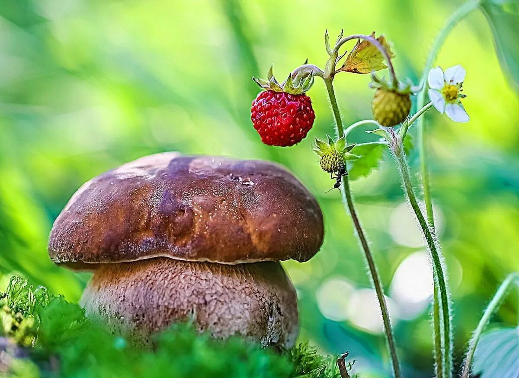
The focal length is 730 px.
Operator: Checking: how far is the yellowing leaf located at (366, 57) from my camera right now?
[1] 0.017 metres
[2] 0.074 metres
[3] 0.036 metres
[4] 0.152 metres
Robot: [4]
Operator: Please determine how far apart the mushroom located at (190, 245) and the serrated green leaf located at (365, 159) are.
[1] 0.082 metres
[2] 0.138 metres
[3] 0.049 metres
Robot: [3]
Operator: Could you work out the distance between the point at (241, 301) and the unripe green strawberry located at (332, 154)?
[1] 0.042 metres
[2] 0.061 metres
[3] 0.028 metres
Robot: [1]
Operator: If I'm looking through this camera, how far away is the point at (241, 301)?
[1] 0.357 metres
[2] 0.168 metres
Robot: [2]
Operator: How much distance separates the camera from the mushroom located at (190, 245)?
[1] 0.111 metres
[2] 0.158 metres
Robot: [2]
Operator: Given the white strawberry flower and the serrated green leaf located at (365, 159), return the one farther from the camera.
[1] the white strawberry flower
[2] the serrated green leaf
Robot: [2]
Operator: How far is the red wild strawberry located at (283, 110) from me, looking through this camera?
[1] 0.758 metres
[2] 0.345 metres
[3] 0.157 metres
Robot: [3]
